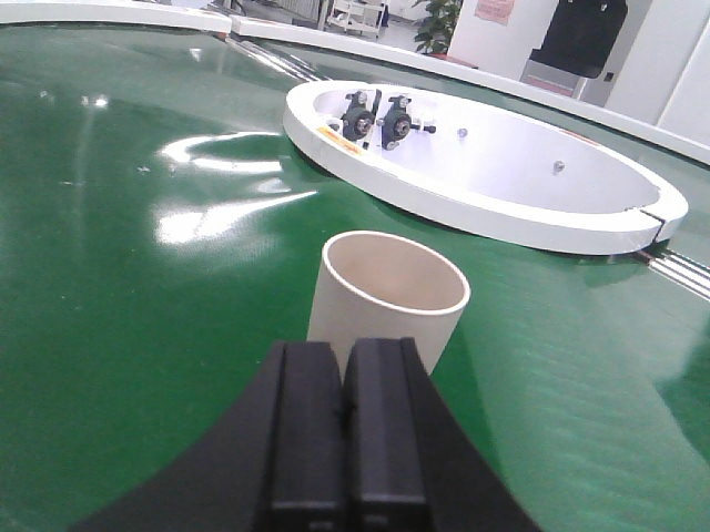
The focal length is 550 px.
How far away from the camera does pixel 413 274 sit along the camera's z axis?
12.45 inches

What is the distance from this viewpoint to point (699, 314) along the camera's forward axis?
56.0 centimetres

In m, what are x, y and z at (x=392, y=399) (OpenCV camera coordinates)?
(0.009, 0.028, 0.096)

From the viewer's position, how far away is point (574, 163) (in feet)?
3.408

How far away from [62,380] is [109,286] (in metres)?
0.092

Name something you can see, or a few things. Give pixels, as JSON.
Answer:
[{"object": "cream cup", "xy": [387, 300]}]

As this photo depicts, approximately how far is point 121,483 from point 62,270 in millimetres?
179

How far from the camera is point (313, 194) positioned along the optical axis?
0.599m

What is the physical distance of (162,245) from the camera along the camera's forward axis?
436 millimetres

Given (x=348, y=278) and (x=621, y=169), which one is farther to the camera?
(x=621, y=169)

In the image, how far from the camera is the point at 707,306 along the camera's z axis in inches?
22.95

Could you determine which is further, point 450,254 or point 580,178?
point 580,178

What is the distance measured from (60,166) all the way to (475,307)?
15.70 inches

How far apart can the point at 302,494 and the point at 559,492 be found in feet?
0.936

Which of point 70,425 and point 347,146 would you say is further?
point 347,146

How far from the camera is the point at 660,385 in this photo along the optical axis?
428 mm

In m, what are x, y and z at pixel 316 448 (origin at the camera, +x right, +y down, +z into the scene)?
(-0.004, 0.033, 0.088)

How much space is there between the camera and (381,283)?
0.322 metres
